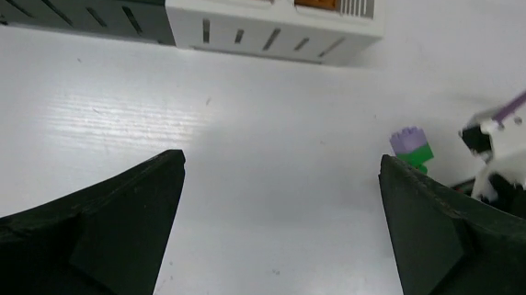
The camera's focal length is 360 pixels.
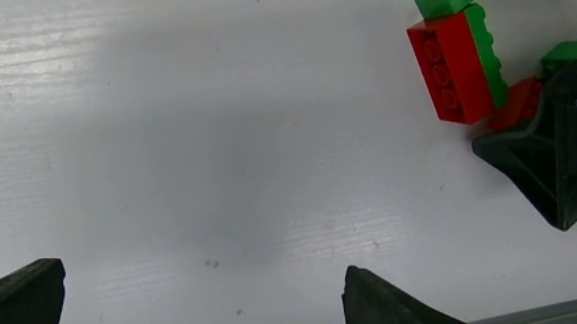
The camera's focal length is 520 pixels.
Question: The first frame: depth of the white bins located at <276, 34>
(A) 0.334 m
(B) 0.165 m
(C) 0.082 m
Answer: (A)

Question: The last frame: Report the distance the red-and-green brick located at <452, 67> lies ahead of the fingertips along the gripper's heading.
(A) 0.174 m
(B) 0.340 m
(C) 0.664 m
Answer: (A)

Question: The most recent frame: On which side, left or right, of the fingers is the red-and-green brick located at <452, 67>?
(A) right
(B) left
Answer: (A)

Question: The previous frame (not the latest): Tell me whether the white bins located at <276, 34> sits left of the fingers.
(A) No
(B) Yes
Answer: (B)

